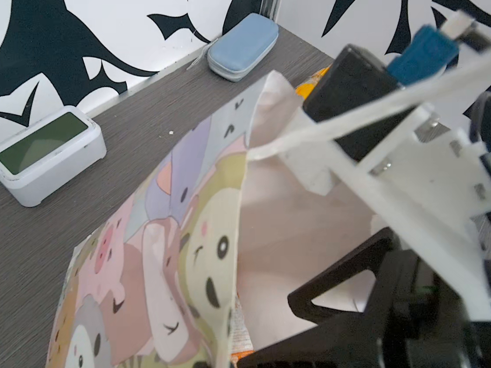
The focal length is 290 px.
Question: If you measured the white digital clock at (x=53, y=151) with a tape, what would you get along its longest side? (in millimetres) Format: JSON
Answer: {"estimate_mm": 134}

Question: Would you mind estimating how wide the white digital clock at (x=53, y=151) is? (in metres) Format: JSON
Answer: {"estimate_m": 0.08}

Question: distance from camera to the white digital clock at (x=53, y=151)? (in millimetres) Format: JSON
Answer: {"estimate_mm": 377}

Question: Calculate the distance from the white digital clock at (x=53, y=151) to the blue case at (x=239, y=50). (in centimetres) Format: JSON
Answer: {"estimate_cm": 37}

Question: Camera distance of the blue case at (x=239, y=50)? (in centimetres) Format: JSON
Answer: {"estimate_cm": 54}

